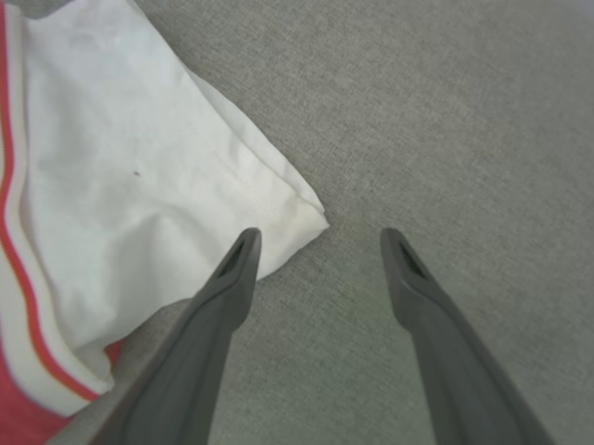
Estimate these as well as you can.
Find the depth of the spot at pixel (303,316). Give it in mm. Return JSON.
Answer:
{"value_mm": 137}
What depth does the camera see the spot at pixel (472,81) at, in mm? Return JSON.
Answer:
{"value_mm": 154}
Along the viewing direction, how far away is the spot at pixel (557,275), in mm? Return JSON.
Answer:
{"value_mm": 148}
